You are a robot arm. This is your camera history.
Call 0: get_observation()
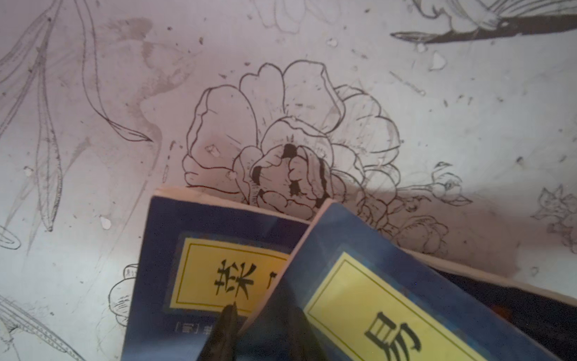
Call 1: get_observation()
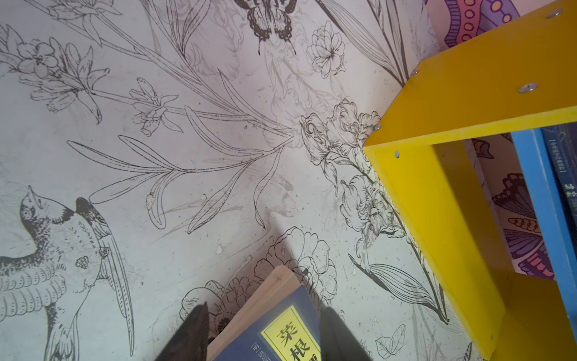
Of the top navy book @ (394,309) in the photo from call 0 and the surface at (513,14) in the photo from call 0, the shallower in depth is the top navy book @ (394,309) in the photo from call 0.
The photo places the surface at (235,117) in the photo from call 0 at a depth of 4in.
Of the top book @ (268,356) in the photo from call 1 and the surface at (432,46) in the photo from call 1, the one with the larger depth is the surface at (432,46) in the photo from call 1.
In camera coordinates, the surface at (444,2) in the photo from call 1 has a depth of 17in.
